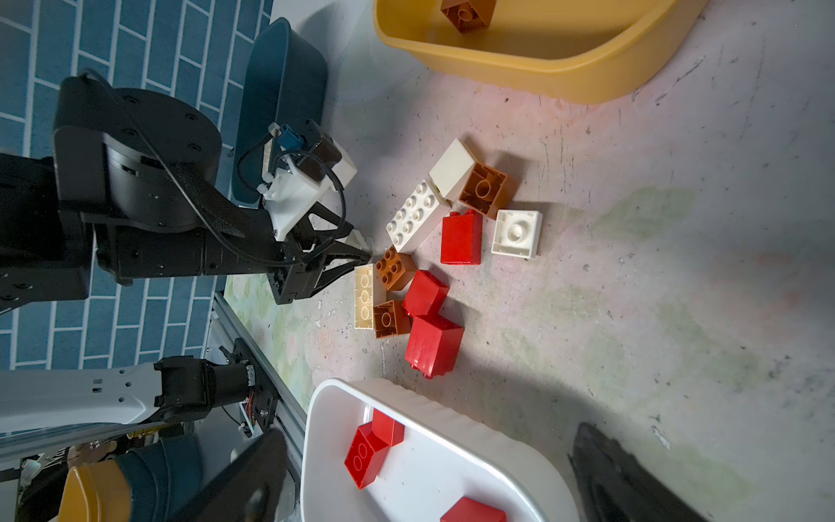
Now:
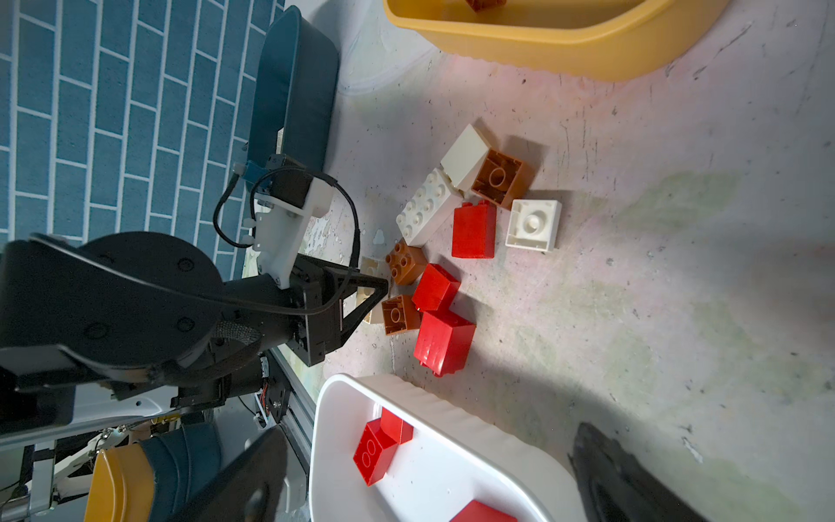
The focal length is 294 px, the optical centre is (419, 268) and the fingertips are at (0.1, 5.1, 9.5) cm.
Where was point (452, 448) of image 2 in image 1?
[445, 445]
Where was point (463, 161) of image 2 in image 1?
[450, 173]
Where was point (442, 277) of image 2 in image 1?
[431, 283]
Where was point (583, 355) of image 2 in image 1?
[564, 354]
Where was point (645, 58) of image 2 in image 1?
[614, 85]
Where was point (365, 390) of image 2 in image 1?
[358, 393]
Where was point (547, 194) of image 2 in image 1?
[529, 205]
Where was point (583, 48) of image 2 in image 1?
[560, 76]
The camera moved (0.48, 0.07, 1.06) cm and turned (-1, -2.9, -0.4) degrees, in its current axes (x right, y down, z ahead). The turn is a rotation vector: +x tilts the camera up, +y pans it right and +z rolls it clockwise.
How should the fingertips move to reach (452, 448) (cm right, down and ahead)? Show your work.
Same point in image 1: (445, 445)
Lens distortion: small
Corrected for the turn = (445, 445) rotated by (1, 2.9, 0.4) degrees = (459, 439)
Parallax in y = 439 − 448 = -9 px, too small to triangulate
Depth by eye ≈ 17.6 cm
Right of the camera ≈ 2.0 cm
Down from the camera ≈ 10.0 cm
Offset = (right, down, depth) − fingertips = (2.0, 10.0, 17.6) − (0.1, 5.1, 9.5) = (1.9, 4.9, 8.1) cm
Between the fingers? no
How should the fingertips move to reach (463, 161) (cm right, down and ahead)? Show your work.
Same point in image 1: (450, 173)
Lens distortion: small
Corrected for the turn = (450, 173) rotated by (1, 2.9, 0.4) degrees = (466, 167)
Parallax in y = 167 − 161 = 6 px, too small to triangulate
Depth by eye ≈ 24.7 cm
Right of the camera ≈ 3.7 cm
Down from the camera ≈ -8.4 cm
Offset = (right, down, depth) − fingertips = (3.7, -8.4, 24.7) − (0.1, 5.1, 9.5) = (3.6, -13.5, 15.2) cm
Between the fingers? no
